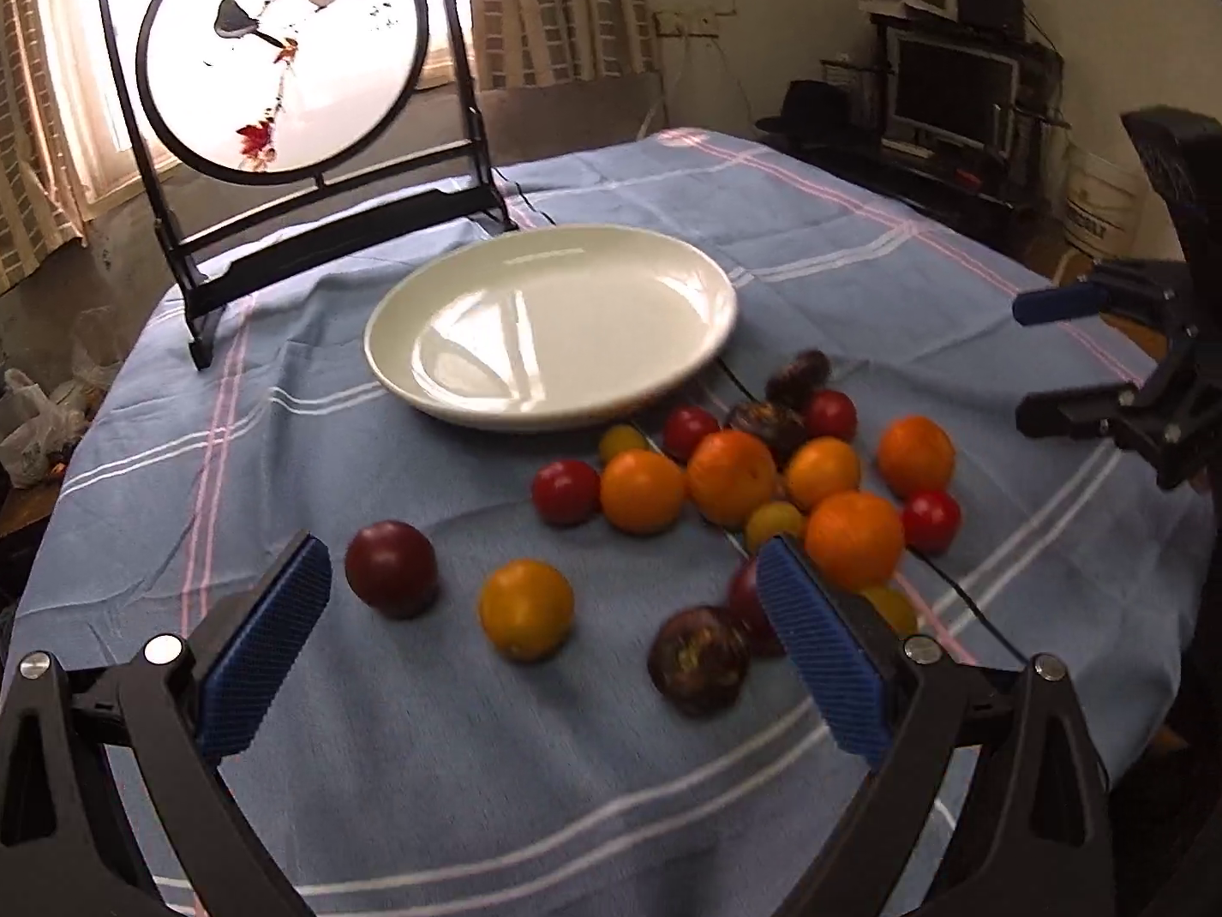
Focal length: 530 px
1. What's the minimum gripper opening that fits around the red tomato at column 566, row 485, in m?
about 0.031 metres
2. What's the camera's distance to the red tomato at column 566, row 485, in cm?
about 23.6 centimetres
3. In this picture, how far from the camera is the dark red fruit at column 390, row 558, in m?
about 0.204 metres
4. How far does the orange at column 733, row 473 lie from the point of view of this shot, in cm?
about 21.6 centimetres
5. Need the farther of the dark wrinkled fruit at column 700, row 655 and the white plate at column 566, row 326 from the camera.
the white plate
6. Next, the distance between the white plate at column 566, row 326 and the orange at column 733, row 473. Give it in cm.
about 19.0 centimetres
